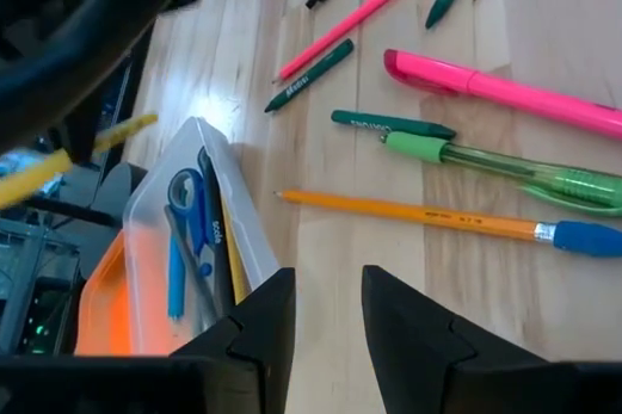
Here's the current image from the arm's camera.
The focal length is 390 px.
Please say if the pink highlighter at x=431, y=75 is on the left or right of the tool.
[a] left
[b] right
b
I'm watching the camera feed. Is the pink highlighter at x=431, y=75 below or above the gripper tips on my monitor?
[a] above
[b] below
a
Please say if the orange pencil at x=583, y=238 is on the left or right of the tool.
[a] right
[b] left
a
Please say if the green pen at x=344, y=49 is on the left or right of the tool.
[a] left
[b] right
b
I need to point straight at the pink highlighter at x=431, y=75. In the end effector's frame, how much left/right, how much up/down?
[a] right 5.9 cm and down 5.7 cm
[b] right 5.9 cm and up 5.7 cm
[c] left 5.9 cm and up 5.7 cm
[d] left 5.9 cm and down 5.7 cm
b
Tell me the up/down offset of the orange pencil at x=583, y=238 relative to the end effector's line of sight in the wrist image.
Up 0.4 cm.
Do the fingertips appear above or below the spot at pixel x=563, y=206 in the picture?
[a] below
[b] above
a
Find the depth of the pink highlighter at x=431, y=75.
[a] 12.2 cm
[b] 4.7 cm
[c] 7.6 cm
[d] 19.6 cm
d
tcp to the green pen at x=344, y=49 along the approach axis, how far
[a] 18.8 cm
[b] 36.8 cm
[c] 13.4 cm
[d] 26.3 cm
a
